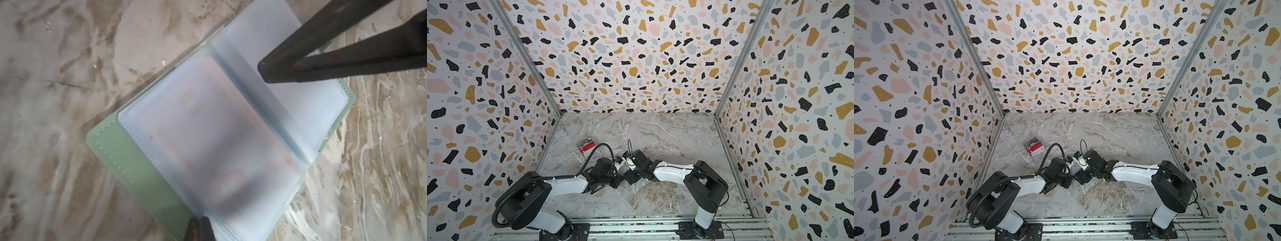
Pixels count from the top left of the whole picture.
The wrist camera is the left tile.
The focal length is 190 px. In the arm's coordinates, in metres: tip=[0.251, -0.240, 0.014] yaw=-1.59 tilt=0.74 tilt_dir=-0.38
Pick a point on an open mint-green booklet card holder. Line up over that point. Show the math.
Open mint-green booklet card holder: pixel (108, 144)
Spot straight below the gripper: (192, 228)
Error right in the image ≈ -0.044 m
Error up in the image ≈ 0.040 m
Image right, in the arm's axes = (cos(yaw), sin(yaw)) = (cos(-1.59), sin(-1.59)) = (-0.019, -1.000)
Image up, in the arm's axes = (-sin(yaw), cos(yaw)) = (1.000, -0.019)
Move = error right × image right + error up × image up = -0.044 × (-0.019, -1.000) + 0.040 × (1.000, -0.019) = (0.041, 0.043) m
New position = tip + move = (0.251, -0.240) + (0.041, 0.043) = (0.292, -0.197) m
Distance to move = √(0.041² + 0.043²) = 0.059 m
Already lined up (within 0.02 m)? 0.059 ≥ 0.02, so no
